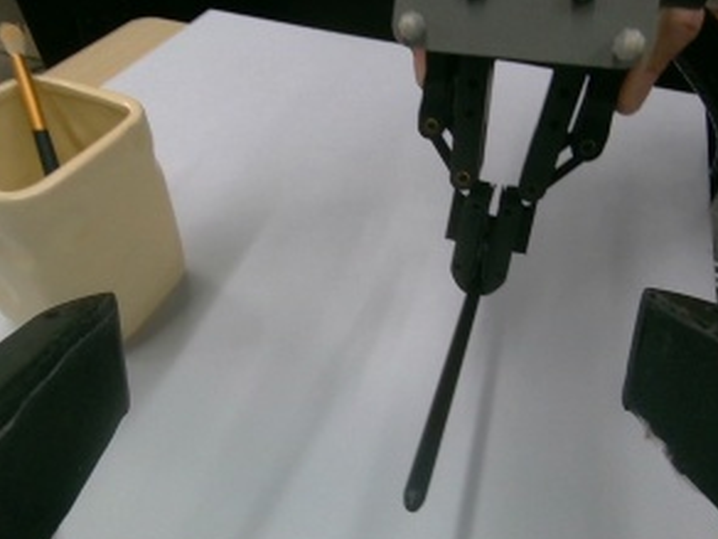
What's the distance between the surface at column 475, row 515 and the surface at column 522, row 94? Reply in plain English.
The surface at column 475, row 515 and the surface at column 522, row 94 sit about 37.2 centimeters from each other.
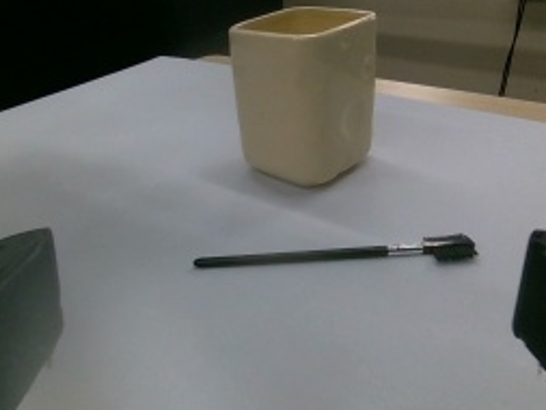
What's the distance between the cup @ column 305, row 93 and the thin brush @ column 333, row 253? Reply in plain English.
The cup @ column 305, row 93 and the thin brush @ column 333, row 253 sit about 10.3 centimeters from each other.
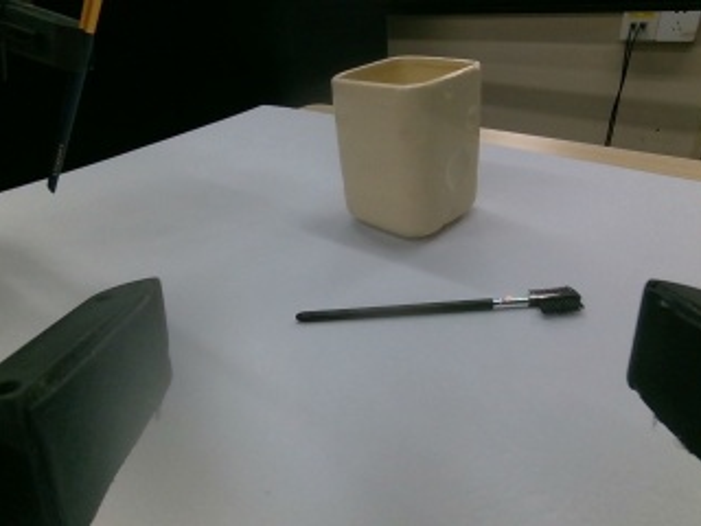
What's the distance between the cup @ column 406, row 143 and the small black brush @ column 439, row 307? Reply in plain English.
The cup @ column 406, row 143 and the small black brush @ column 439, row 307 sit about 10.5 centimeters from each other.
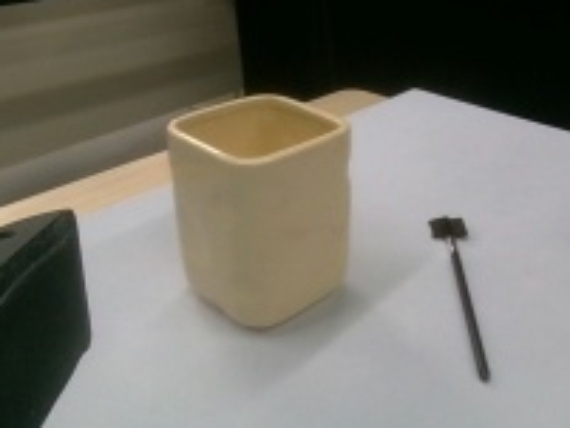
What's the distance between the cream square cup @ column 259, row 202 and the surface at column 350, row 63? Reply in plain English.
The cream square cup @ column 259, row 202 and the surface at column 350, row 63 sit about 120.6 centimeters from each other.
